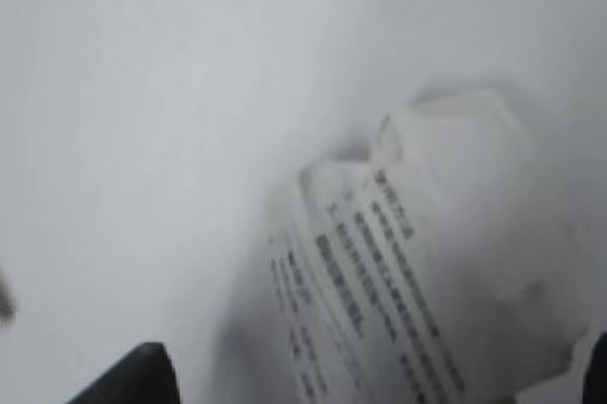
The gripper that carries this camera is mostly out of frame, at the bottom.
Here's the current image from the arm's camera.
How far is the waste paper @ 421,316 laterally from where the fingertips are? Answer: It comes to 0.6 centimetres right.
